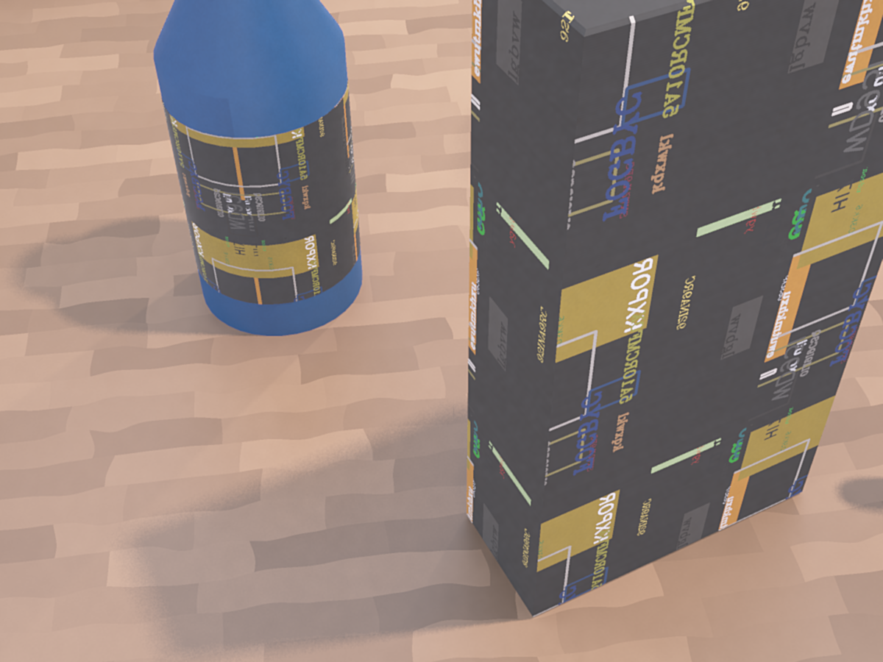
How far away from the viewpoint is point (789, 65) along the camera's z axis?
8.54 inches

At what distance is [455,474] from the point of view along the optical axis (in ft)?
1.147

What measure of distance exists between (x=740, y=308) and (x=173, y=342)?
20.5cm

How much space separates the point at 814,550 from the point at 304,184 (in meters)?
0.185

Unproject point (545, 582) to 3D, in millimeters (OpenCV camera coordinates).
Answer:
(28, 66, 304)

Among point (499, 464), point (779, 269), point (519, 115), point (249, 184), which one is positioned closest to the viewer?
point (519, 115)

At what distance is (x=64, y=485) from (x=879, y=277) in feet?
0.939

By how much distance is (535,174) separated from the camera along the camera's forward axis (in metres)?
0.222

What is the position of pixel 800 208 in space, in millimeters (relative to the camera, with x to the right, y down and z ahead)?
(78, -26, 249)

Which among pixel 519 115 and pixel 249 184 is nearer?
pixel 519 115

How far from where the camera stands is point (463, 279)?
41.3cm

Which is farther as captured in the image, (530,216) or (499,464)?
(499,464)

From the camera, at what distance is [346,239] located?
0.383 meters

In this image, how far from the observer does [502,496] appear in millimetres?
304

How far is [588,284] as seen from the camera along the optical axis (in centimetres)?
23.1

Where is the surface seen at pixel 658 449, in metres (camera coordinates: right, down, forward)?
(0.054, 0.029, 0.287)

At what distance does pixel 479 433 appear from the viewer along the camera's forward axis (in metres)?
0.303

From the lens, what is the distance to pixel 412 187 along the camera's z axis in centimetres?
45.1

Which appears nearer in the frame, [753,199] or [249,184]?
[753,199]

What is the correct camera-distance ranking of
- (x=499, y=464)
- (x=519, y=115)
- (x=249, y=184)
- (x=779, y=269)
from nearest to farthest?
1. (x=519, y=115)
2. (x=779, y=269)
3. (x=499, y=464)
4. (x=249, y=184)

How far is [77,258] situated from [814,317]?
0.876ft

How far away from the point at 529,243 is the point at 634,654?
0.428ft

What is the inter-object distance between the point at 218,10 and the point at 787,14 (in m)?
0.171
